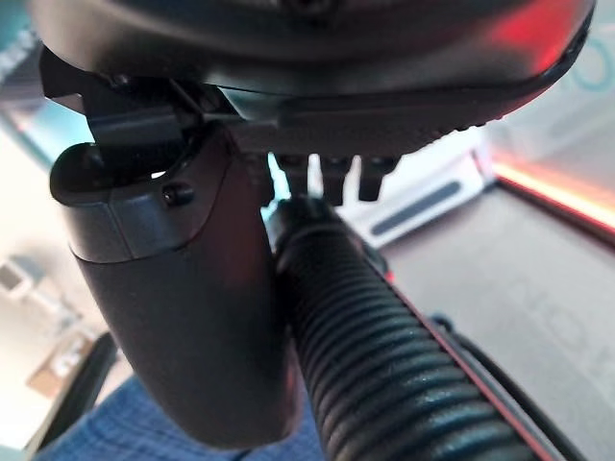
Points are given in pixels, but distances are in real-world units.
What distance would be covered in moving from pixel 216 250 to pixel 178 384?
3.7 cm

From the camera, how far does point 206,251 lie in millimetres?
61

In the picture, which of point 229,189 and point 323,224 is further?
point 323,224

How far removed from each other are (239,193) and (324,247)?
33mm

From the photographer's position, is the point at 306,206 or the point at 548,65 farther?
the point at 306,206

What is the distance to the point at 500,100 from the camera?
58mm

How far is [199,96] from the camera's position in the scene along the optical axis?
60 mm

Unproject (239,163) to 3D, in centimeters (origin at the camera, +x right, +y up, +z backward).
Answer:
(-1.6, 1.8, -6.8)

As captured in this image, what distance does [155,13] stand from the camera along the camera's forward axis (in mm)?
42

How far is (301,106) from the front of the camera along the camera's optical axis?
0.198 feet

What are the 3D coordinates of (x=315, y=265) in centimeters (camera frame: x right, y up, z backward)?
(0.3, -0.7, -8.4)

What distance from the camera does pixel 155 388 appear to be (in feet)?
0.24

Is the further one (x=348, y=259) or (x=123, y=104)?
(x=348, y=259)

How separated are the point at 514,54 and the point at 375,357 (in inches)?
2.44

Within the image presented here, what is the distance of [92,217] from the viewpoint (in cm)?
5.3

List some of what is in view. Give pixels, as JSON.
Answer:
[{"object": "black grip", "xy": [384, 374]}]

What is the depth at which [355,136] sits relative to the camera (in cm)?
7.2
